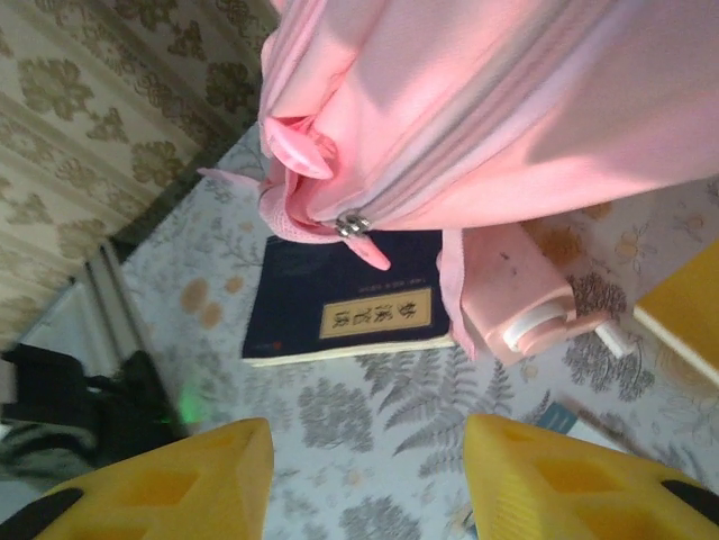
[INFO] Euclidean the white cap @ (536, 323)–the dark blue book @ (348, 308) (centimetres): 16
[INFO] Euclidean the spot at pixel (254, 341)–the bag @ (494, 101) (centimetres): 31
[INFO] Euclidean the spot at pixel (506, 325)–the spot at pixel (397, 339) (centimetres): 11
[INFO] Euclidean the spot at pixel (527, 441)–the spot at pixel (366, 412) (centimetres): 26
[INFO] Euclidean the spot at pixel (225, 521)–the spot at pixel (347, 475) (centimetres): 27
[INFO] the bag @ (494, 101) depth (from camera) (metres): 0.12
